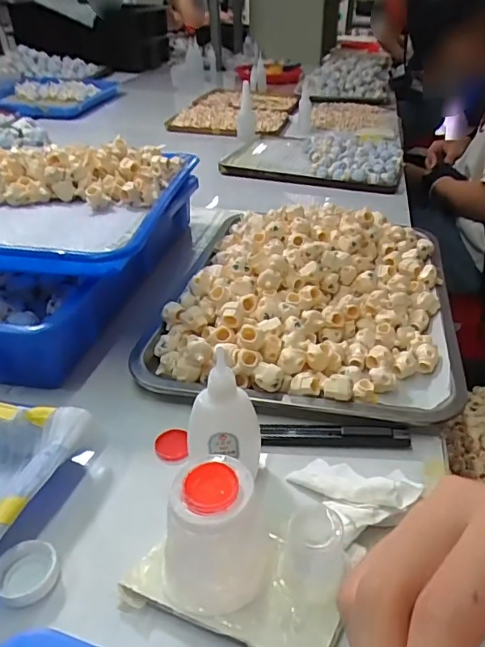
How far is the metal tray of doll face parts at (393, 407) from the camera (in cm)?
48.1
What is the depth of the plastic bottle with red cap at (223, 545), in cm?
24.9
